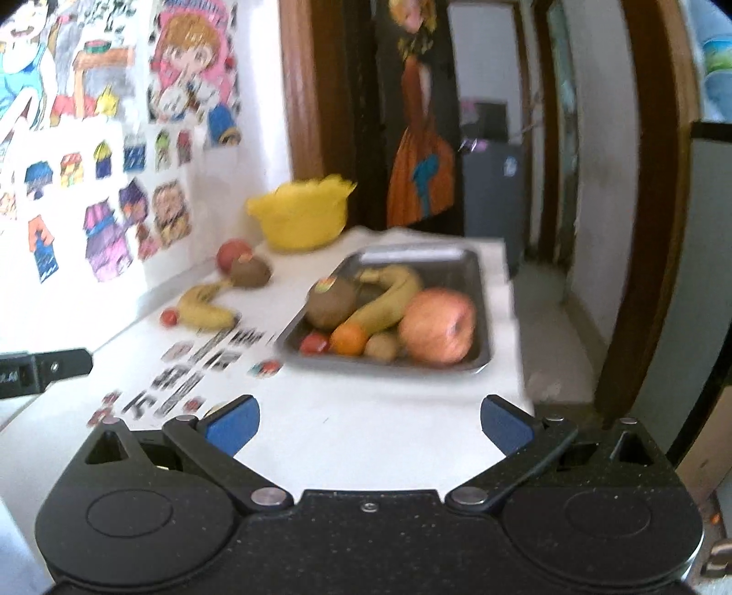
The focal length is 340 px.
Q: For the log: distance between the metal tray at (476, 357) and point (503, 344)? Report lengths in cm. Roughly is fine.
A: 5 cm
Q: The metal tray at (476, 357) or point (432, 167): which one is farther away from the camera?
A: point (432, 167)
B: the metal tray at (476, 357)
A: A
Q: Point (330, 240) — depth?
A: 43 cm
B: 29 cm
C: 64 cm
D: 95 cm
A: C
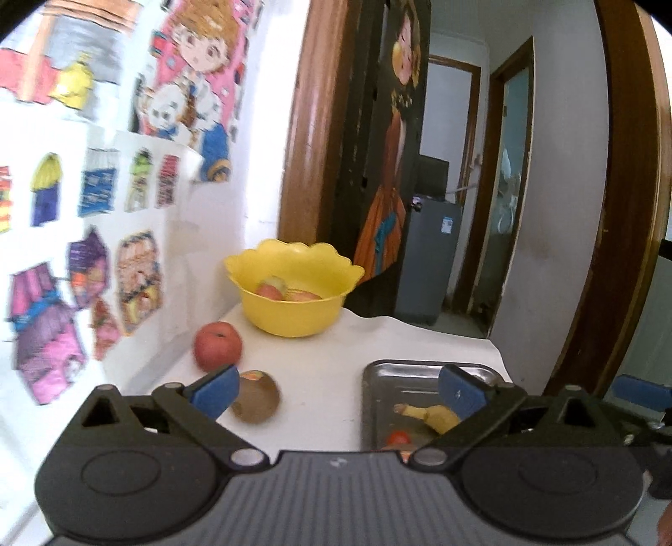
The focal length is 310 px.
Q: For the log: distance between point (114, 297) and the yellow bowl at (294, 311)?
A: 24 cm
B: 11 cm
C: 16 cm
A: A
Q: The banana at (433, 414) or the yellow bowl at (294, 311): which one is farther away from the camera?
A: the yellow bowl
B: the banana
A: A
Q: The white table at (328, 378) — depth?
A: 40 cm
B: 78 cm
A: A
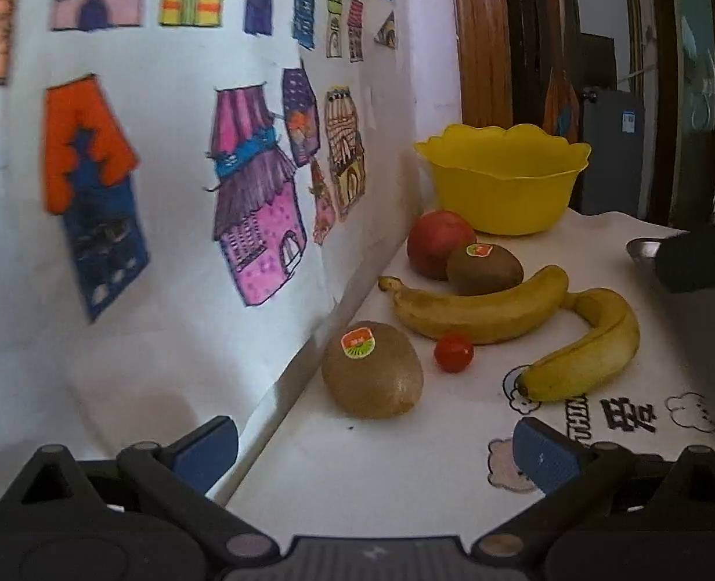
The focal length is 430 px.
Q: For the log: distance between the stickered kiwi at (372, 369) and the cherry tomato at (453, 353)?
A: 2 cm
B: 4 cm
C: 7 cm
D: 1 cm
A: C
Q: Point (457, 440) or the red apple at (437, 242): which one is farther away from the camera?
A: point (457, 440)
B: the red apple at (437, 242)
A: B
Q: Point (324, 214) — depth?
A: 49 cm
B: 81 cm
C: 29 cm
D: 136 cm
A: C
